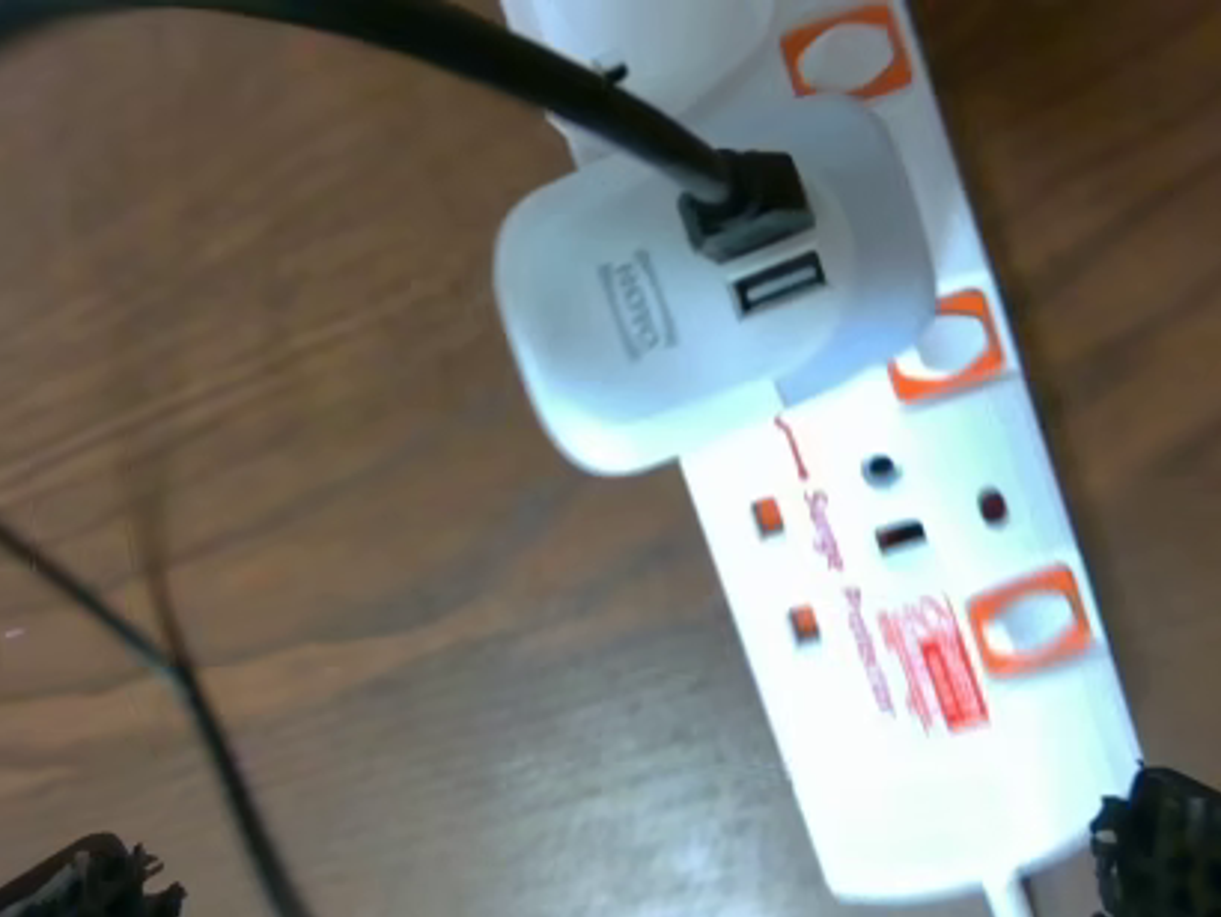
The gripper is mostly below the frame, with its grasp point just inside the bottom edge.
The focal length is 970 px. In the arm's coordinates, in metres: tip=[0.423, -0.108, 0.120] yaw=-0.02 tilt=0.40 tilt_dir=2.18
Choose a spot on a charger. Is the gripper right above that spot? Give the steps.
Charger: at (698, 311)
Going straight down, the gripper lands at: (732, 626)
Gap right in the picture ≈ 0.000 m
Gap up in the picture ≈ 0.063 m
Picture right, in the arm's axes = (cos(yaw), sin(yaw)) = (cos(-0.02), sin(-0.02)) = (1.000, -0.020)
Picture up, in the arm's axes = (-sin(yaw), cos(yaw)) = (0.020, 1.000)
Move = gap right × picture right + gap up × picture up = 0.000 × (1.000, -0.020) + 0.063 × (0.020, 1.000) = (0.001, 0.063) m
New position = tip + move = (0.423, -0.108) + (0.001, 0.063) = (0.424, -0.045) m
Length of the move = √(0.001² + 0.063²) = 0.063 m
Lined up (within 0.02 m)? 0.063 ≥ 0.02, so no
